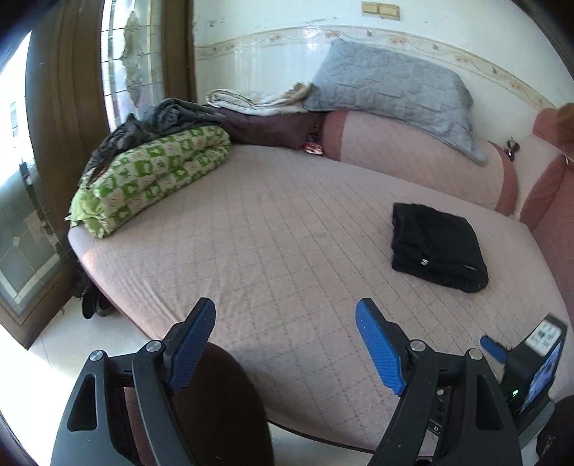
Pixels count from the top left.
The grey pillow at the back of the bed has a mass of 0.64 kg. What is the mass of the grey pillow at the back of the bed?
0.64 kg

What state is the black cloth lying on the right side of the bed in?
Folded

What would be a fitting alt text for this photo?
A robot gripper's view of a bed with pillows and folded fabrics on a pale pinkish cover.

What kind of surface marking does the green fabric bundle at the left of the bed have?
It has a pale, whitish pattern printed over the green.

How far is the folded green patterned quilt seen at (x=150, y=176) from me, looking through this camera (centimetres)?
Roughly 41.2 cm.

Please estimate how far the pink quilted bed seen at (x=272, y=229) lies from the folded green patterned quilt seen at (x=150, y=176). Use centimetres.
Roughly 30.2 cm.

